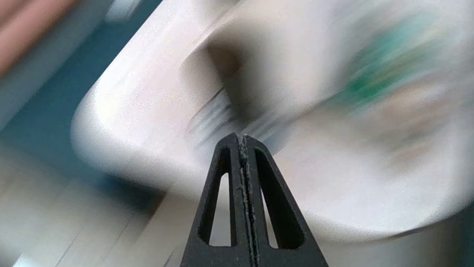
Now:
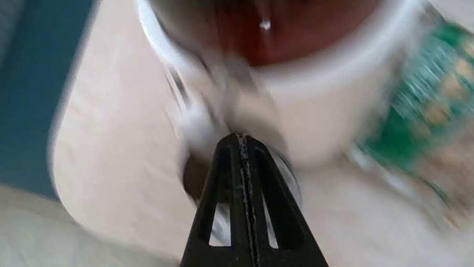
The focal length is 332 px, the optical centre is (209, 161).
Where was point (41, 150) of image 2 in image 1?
[71, 135]
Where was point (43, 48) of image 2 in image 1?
[98, 63]
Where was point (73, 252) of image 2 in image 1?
[61, 257]
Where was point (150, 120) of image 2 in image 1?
[173, 81]
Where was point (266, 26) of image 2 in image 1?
out of view
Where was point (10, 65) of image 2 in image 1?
[67, 72]
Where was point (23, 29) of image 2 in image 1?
[87, 49]
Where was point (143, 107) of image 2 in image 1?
[171, 74]
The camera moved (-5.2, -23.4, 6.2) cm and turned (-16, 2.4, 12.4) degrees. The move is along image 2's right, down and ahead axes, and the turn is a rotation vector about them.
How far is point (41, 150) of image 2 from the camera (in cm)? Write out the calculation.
Same point in image 1: (71, 135)
Lens distortion: small
Without the rotation = (71, 135) rotated by (16, -2.4, -12.4) degrees = (34, 71)
Parallax in y = 71 - 150 = -79 px
Pixels from centre = 71 - 161 = -90 px
Depth = (focal length · move down - pixels from centre · move ahead) / parallax = (332 · (-23.4) - (-90) · 6.2) / (-79) = (-7768.8 - (-558)) / (-79) = -7210.8 / (-79) = 91.3 cm
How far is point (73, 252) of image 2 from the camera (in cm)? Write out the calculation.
Same point in image 1: (61, 257)
Lens distortion: small
Without the rotation = (61, 257) rotated by (16, -2.4, -12.4) degrees = (66, 193)
Parallax in y = 193 - 252 = -59 px
Pixels from centre = 193 - 161 = 32 px
Depth = (focal length · move down - pixels from centre · move ahead) / parallax = (332 · (-23.4) - 32 · 6.2) / (-59) = (-7768.8 - 198.4) / (-59) = -7967.2 / (-59) = 135.0 cm
